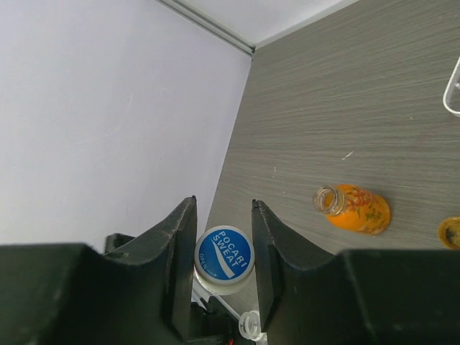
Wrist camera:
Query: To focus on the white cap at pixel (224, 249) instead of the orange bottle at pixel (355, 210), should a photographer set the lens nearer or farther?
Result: nearer
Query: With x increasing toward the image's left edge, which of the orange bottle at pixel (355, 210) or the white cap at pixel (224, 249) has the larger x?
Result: the white cap
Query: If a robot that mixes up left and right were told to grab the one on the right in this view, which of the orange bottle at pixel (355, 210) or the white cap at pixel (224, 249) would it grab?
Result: the white cap
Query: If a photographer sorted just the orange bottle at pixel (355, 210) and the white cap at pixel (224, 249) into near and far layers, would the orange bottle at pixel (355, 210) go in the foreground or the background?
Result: the background
